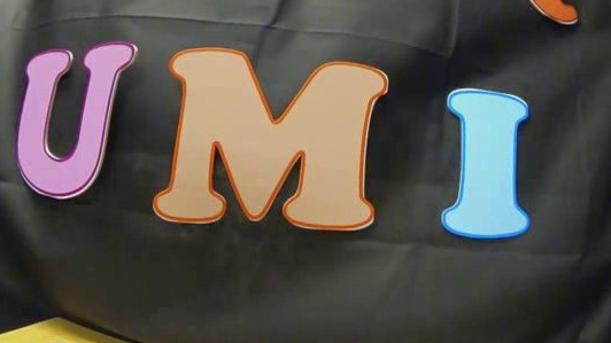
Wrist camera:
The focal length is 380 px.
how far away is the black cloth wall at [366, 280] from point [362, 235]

8.5 cm

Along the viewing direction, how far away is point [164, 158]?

57.9 cm

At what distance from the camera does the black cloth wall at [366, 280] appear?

57.2 cm

